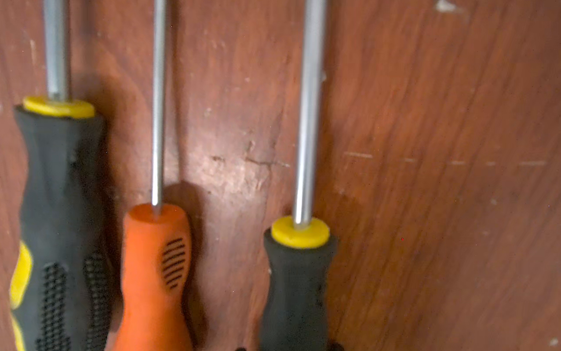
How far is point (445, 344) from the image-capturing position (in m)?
0.085

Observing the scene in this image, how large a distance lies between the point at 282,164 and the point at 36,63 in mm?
72

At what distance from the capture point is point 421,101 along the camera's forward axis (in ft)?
0.224

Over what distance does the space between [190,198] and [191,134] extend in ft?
0.058

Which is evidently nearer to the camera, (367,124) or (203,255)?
(367,124)

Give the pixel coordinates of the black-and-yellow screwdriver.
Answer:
(296,302)

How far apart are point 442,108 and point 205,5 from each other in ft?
0.195

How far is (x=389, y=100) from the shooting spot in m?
0.070

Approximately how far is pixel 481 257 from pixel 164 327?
0.089 meters

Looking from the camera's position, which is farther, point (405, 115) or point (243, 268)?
point (243, 268)

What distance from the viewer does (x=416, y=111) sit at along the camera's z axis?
69mm

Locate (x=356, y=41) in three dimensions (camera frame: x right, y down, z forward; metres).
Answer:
(0.017, -0.028, 0.068)

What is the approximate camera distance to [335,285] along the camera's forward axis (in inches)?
3.40

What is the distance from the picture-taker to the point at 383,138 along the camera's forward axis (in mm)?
72

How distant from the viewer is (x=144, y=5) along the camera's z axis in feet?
0.246

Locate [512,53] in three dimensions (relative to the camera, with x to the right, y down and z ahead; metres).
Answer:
(0.049, -0.024, 0.062)

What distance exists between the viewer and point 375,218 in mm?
78
